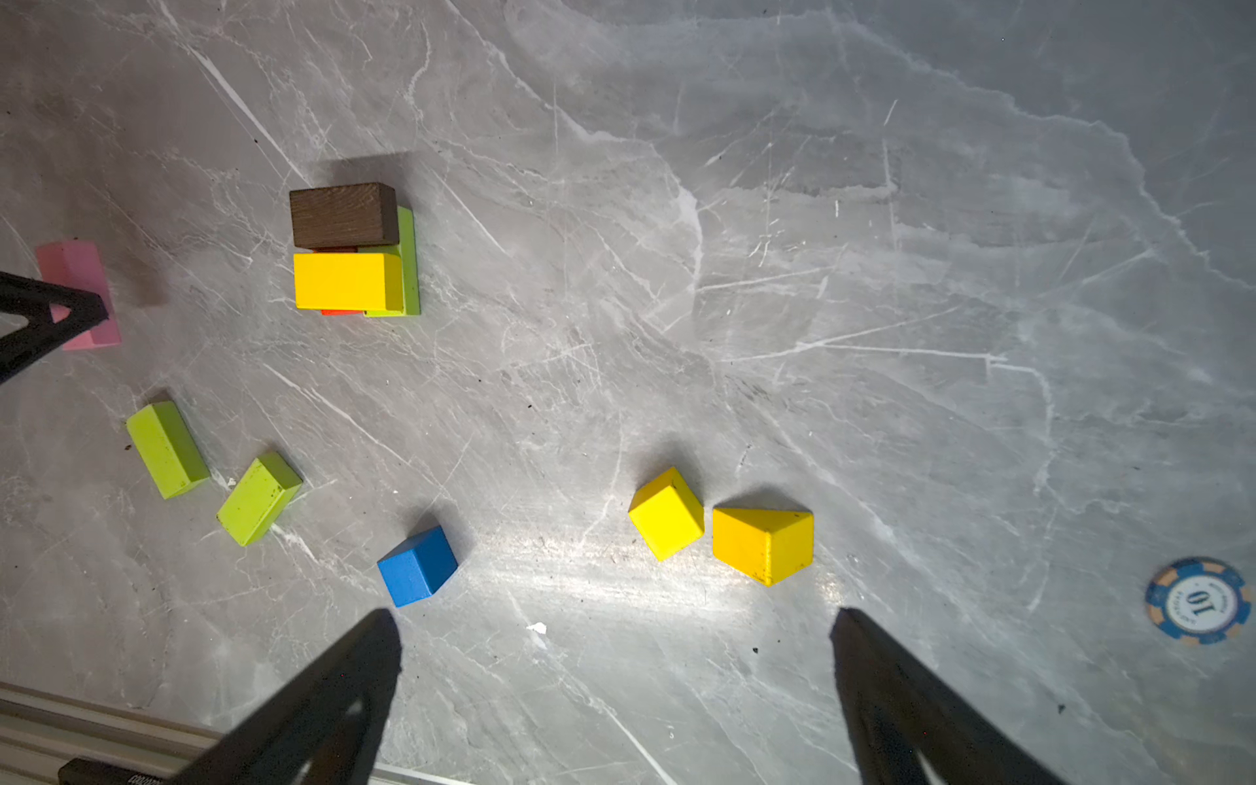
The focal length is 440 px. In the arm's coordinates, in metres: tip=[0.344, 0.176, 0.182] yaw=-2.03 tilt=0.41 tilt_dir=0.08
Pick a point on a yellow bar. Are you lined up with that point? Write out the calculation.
Yellow bar: at (348, 279)
Going straight down, the gripper lands at: (671, 438)
Error right in the picture ~ -0.183 m
Error up in the picture ~ 0.086 m
Picture right, in the arm's axes = (cos(yaw), sin(yaw)) = (cos(-2.03), sin(-2.03)) = (-0.443, -0.896)
Picture up, in the arm's axes = (-sin(yaw), cos(yaw)) = (0.896, -0.443)
Move = error right * picture right + error up * picture up = -0.183 * (-0.443, -0.896) + 0.086 * (0.896, -0.443) = (0.158, 0.126) m
Goal = tip + move = (0.344, 0.176) + (0.158, 0.126) = (0.502, 0.302) m
Distance to move = sqrt(0.158**2 + 0.126**2) = 0.202 m
Lined up (within 0.02 m)? 0.202 >= 0.02, so no
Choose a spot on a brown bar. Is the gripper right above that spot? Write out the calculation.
Brown bar: at (345, 214)
Going straight down, the gripper lands at: (671, 438)
Error right in the picture ~ -0.182 m
Error up in the picture ~ 0.120 m
Picture right, in the arm's axes = (cos(yaw), sin(yaw)) = (cos(-2.03), sin(-2.03)) = (-0.443, -0.896)
Picture up, in the arm's axes = (-sin(yaw), cos(yaw)) = (0.896, -0.443)
Move = error right * picture right + error up * picture up = -0.182 * (-0.443, -0.896) + 0.120 * (0.896, -0.443) = (0.188, 0.110) m
Goal = tip + move = (0.344, 0.176) + (0.188, 0.110) = (0.532, 0.286) m
Distance to move = sqrt(0.188**2 + 0.110**2) = 0.218 m
Lined up (within 0.02 m)? 0.218 >= 0.02, so no
